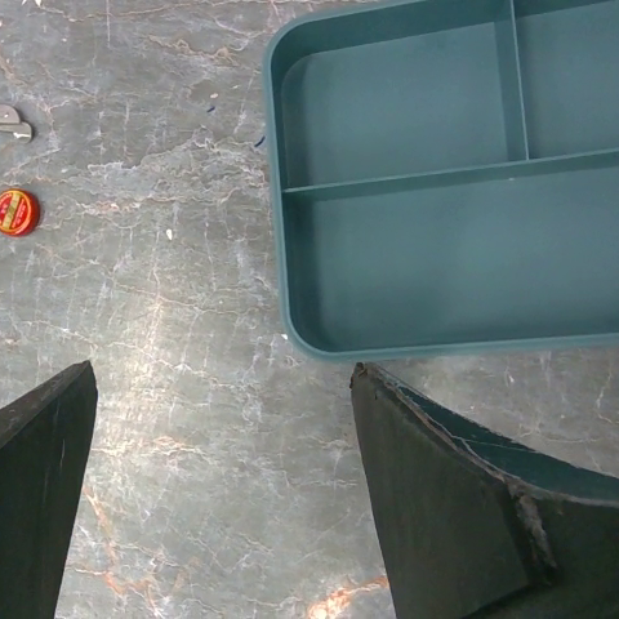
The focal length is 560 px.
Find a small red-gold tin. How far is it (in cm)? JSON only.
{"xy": [16, 212], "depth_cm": 30.2}
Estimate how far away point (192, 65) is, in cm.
29.0
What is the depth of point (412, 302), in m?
0.261
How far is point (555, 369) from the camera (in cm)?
24.8
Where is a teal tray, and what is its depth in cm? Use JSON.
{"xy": [525, 142], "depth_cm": 23.7}
